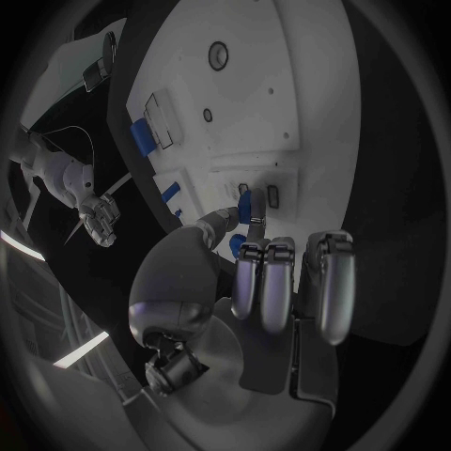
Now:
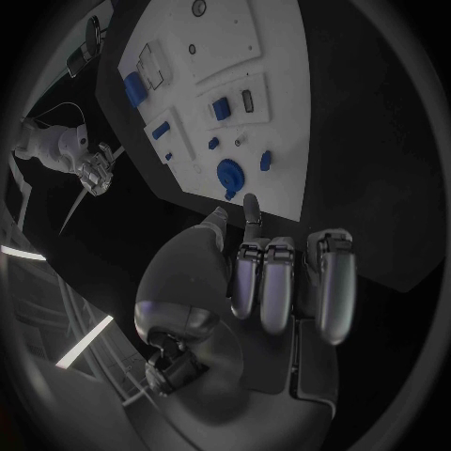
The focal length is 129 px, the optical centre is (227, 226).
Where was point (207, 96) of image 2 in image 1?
[224, 175]
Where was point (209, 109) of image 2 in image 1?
[226, 189]
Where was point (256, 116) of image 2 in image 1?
[280, 212]
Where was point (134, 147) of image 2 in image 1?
[144, 185]
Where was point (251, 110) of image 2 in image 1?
[275, 206]
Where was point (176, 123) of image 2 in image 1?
[187, 187]
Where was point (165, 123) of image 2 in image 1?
[175, 184]
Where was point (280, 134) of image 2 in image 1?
[304, 233]
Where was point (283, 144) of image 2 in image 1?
[305, 241]
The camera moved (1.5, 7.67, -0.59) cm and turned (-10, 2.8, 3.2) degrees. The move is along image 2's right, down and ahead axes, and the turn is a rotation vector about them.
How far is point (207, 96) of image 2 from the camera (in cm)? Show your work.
Match in image 1: (224, 175)
Lens distortion: too large to triangulate
Depth ≈ 15.3 cm
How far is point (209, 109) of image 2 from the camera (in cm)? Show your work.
Match in image 1: (226, 189)
Lens distortion: too large to triangulate
Depth ≈ 16.8 cm
